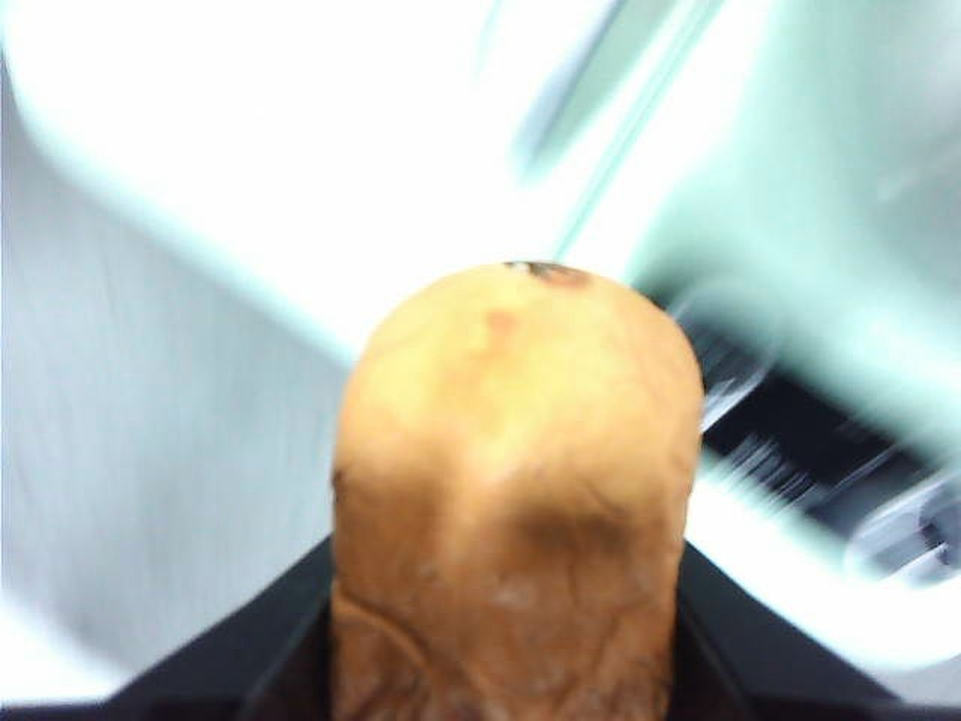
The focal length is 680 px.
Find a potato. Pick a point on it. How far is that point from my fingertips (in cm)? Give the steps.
Where the fingertips would meet: pixel (497, 521), depth: about 12.3 cm
Potato: pixel (514, 481), depth: about 7.1 cm
Forward = object depth - fingertip depth = 7.1 - 12.3 = -5.2 cm
Right of the fingertips: about 0.1 cm
Down from the fingertips: about -1.7 cm
Distance = sqrt(forward^2 + right^2 + down^2) = sqrt((-5.2)^2 + 0.1^2 + (-1.7)^2) = 5.5 cm
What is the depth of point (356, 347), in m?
0.184
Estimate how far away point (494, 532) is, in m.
0.071
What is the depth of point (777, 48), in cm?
18.3
